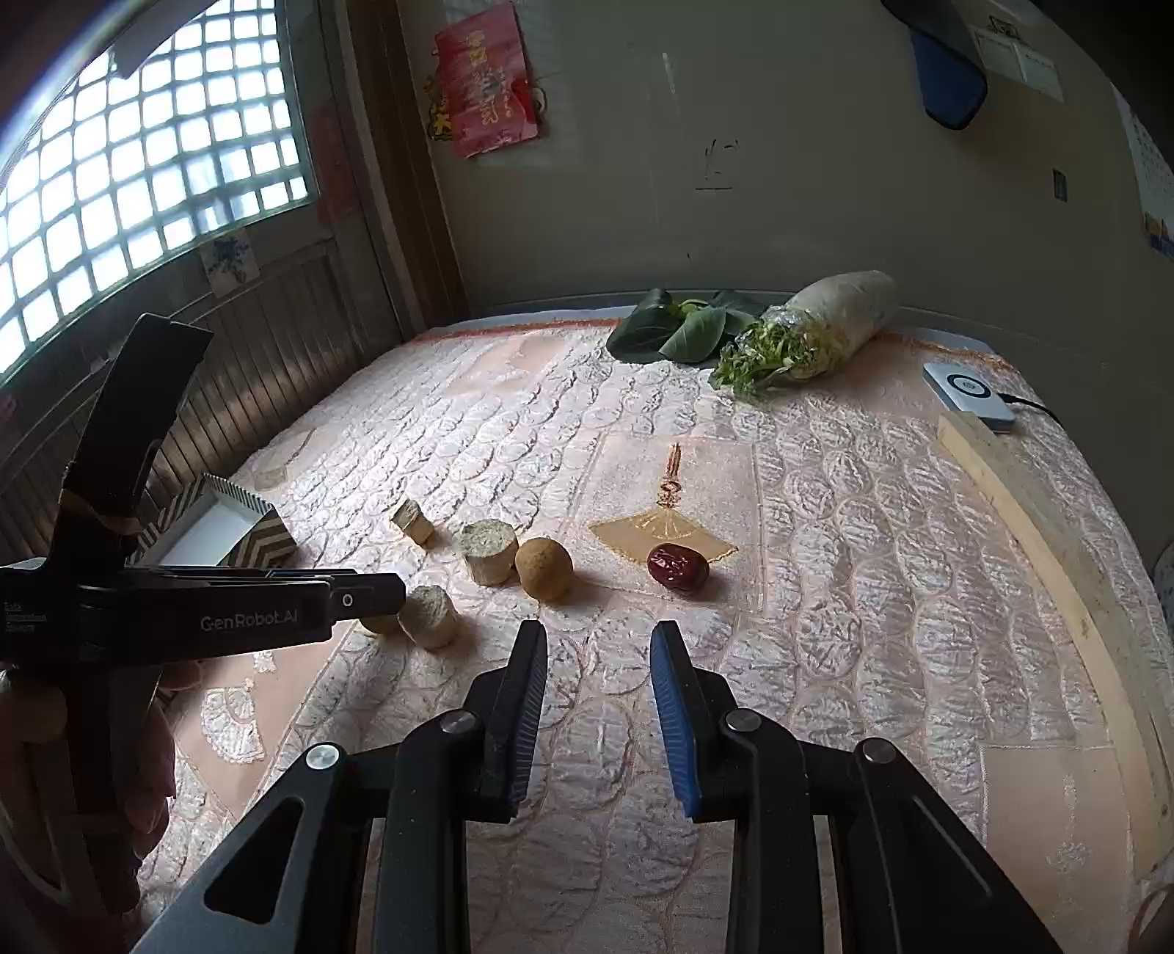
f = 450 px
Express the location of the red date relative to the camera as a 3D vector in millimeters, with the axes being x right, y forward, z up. (38, 189, -20)
